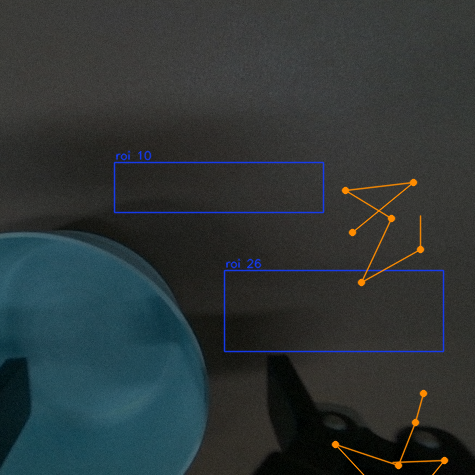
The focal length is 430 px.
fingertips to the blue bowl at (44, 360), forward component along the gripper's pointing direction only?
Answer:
I'd say 32 mm.
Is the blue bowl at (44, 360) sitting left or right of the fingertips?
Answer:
Looks like left.
